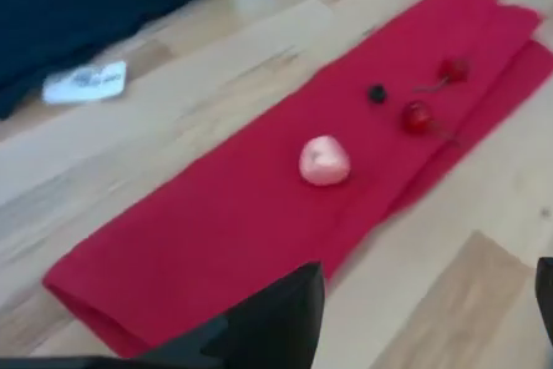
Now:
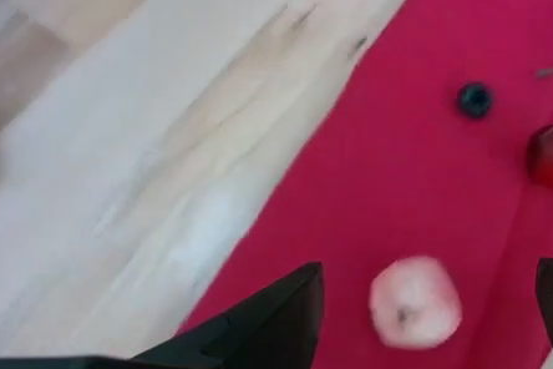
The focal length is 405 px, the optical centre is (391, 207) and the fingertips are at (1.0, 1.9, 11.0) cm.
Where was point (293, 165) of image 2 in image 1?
[273, 107]
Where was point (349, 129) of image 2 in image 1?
[306, 96]
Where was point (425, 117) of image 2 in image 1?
[349, 98]
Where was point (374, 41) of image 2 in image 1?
[328, 65]
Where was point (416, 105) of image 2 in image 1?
[345, 93]
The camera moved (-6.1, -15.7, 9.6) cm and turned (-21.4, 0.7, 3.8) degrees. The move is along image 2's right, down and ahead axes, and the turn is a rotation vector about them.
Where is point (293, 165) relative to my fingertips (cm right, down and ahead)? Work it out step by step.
Same point in image 1: (273, 107)
Lens distortion: small
Without the rotation = (273, 107) rotated by (21.4, -0.7, -3.8) degrees = (232, -69)
Disparity in y = -69 - 165 = -234 px
Pixels from centre = -69 - 207 = -276 px
Depth = (focal length * move down - pixels from centre * move ahead) / disparity = (405 * (-15.7) - (-276) * 9.6) / (-234) = (-6358.5 - (-2649.6)) / (-234) = -3708.9 / (-234) = 15.8 cm
Right of the camera = (x - centre x) * depth / focal length = (293 - 391) * 15.8 / 405 = -3.8 cm
Down from the camera = (y - centre y) * depth / focal length = (165 - 207) * 15.8 / 405 = -1.6 cm
From the fingertips = (right, down, depth) - fingertips = (-3.8, -1.6, 15.8) - (1.0, 1.9, 11.0) = (-4.8, -3.5, 4.8) cm
Would closing now pinch that exact spot? no
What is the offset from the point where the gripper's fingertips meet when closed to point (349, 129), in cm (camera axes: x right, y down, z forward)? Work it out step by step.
Same point in image 1: (306, 96)
Lens distortion: small
Without the rotation = (306, 96) rotated by (21.4, -0.7, -3.8) degrees = (269, -88)
Disparity in y = -88 - 129 = -217 px
Pixels from centre = -88 - 207 = -295 px
Depth = (focal length * move down - pixels from centre * move ahead) / disparity = (405 * (-15.7) - (-295) * 9.6) / (-217) = (-6358.5 - (-2832)) / (-217) = -3526.5 / (-217) = 16.3 cm
Right of the camera = (x - centre x) * depth / focal length = (349 - 391) * 16.3 / 405 = -1.7 cm
Down from the camera = (y - centre y) * depth / focal length = (129 - 207) * 16.3 / 405 = -3.1 cm
From the fingertips = (right, down, depth) - fingertips = (-1.7, -3.1, 16.3) - (1.0, 1.9, 11.0) = (-2.7, -5.0, 5.3) cm
Would closing now pinch that exact spot? no
